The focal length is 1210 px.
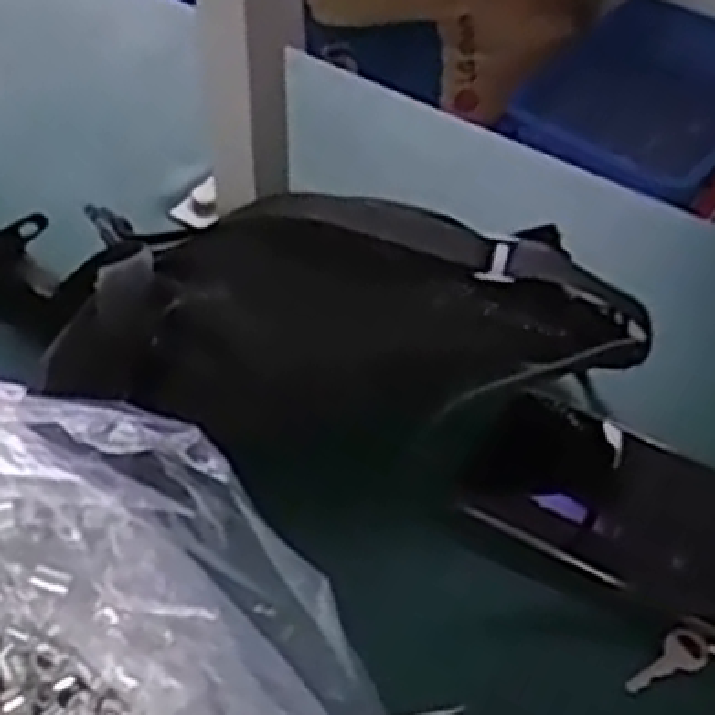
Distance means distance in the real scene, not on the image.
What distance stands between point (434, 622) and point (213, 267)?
0.602 ft

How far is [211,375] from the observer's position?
54.7cm

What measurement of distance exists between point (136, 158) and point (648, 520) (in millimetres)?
358

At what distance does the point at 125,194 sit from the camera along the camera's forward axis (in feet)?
2.263

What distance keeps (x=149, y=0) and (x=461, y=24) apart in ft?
2.723

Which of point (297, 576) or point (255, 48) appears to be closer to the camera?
point (297, 576)

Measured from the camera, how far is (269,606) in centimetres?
50.2

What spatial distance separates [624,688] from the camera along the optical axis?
0.496m

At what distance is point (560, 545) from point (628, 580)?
3.1cm

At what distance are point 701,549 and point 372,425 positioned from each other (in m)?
0.150

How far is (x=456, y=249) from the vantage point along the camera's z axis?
528mm

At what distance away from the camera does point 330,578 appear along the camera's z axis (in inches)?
19.31

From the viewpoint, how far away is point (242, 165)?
0.600m

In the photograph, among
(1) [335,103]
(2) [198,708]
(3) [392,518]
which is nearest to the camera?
(2) [198,708]

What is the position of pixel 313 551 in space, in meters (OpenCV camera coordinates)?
(-0.018, 0.078, 0.491)

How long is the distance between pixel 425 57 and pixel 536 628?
1.161 metres

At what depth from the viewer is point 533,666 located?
1.621ft

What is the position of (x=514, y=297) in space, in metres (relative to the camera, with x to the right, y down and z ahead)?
(0.070, -0.027, 0.539)

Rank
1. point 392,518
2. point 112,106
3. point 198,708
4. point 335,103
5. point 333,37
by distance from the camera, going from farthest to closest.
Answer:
point 333,37, point 112,106, point 335,103, point 392,518, point 198,708

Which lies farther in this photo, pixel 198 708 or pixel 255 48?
pixel 255 48

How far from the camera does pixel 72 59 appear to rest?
0.757 metres

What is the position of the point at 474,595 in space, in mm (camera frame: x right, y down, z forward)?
(48, 97, 503)

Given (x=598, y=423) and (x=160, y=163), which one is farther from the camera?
(x=160, y=163)
